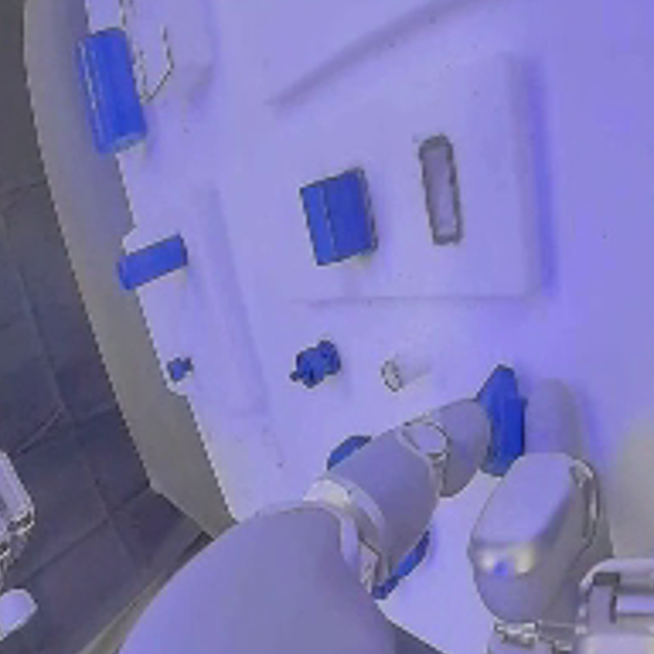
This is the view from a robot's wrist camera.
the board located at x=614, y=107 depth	10 centimeters
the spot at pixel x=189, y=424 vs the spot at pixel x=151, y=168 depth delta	13 centimeters
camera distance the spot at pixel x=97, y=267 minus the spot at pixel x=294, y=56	37 centimeters
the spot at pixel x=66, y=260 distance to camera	104 centimeters
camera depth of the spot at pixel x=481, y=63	11 centimeters
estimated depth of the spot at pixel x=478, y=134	12 centimeters
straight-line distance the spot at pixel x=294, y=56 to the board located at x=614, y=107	11 centimeters
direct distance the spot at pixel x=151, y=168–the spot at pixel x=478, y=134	26 centimeters
